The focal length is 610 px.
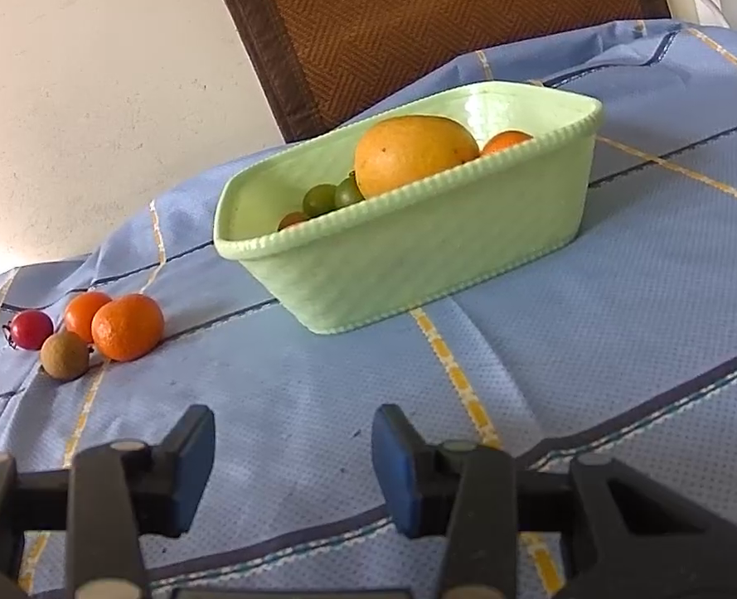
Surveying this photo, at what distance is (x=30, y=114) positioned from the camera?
0.474 m

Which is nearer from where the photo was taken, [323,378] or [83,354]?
[323,378]

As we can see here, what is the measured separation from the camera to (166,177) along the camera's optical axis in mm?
520

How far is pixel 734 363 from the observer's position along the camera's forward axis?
16.1cm

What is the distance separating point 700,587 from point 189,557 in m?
0.147

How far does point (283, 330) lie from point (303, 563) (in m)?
0.134

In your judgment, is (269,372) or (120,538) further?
(269,372)

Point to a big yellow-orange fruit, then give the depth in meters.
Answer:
(416, 153), 0.273 meters

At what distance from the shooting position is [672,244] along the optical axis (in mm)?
226

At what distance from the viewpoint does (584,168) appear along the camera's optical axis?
237 mm

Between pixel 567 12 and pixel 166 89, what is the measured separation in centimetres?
35.5

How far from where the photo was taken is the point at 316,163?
36.8 cm

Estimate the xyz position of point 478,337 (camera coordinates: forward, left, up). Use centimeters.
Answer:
(21.7, -3.9, -1.4)

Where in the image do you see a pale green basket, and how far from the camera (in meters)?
(420,255), 0.235 meters

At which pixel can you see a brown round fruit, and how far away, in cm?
[65, 355], 28.8 cm

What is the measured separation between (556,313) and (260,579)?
0.133m

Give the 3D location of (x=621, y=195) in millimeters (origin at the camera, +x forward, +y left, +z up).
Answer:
(276, -122, 48)

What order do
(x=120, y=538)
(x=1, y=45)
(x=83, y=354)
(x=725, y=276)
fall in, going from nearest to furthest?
(x=120, y=538) < (x=725, y=276) < (x=83, y=354) < (x=1, y=45)

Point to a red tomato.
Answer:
[31, 328]

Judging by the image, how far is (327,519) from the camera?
6.50 inches

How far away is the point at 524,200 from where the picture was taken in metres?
0.232
